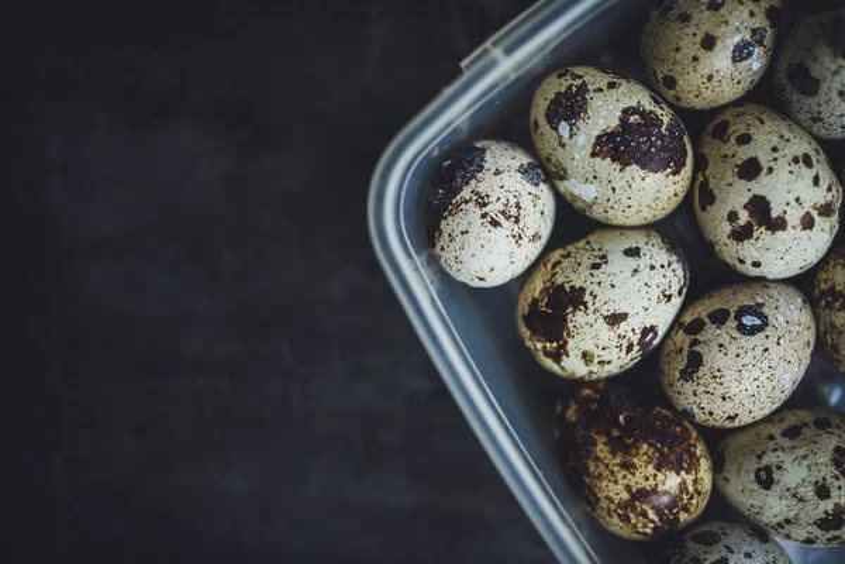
the speckled quail egg at pixel <765, 193> grip opening	1.0in
